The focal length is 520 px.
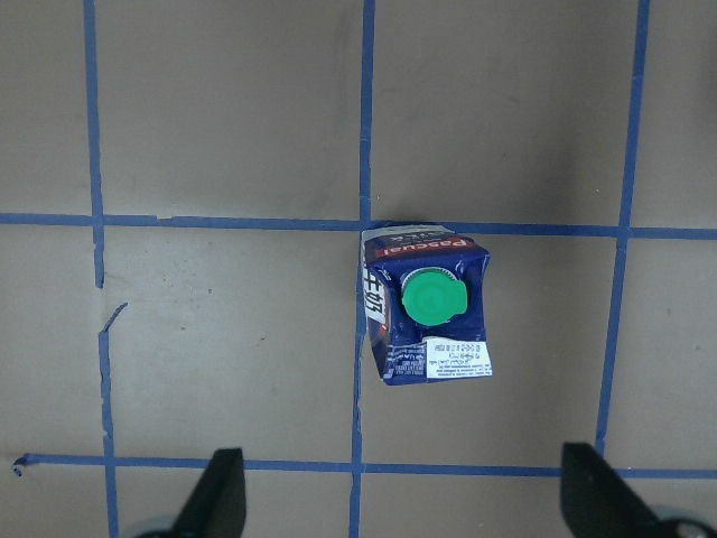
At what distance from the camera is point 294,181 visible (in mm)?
474

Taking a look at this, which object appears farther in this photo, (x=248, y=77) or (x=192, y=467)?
(x=192, y=467)

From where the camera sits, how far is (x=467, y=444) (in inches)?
20.28

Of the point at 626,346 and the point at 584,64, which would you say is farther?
the point at 626,346

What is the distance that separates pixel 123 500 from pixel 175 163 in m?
0.345

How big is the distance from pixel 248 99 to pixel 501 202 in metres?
0.248

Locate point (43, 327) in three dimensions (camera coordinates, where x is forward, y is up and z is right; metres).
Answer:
(0.496, -0.060, -0.310)

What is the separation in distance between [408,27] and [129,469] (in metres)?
0.501

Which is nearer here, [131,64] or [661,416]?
[131,64]

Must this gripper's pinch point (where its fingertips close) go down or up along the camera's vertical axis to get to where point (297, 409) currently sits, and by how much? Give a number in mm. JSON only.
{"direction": "down", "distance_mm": 82}

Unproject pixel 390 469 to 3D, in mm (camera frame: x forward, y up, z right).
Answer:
(519, -204, 25)

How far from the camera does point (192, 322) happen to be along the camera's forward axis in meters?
0.495

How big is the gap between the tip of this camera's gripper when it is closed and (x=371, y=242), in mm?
228

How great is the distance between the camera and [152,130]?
46.7 centimetres

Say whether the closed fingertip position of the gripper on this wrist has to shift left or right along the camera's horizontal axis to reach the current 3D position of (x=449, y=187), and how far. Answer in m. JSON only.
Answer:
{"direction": "right", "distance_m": 0.067}

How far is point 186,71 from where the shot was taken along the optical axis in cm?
45.9

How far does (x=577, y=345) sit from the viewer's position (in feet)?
1.637

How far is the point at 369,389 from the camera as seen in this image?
0.506m

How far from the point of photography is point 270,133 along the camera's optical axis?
46.7 cm

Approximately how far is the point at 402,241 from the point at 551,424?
28.6 cm

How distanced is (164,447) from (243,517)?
42.4cm

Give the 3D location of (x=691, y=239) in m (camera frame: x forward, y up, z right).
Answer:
(0.482, 0.025, 0.305)

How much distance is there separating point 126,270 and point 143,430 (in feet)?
0.530

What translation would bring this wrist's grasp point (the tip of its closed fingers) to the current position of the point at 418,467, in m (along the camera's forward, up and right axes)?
(0.360, -0.143, 0.042)

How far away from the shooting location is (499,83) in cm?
46.0
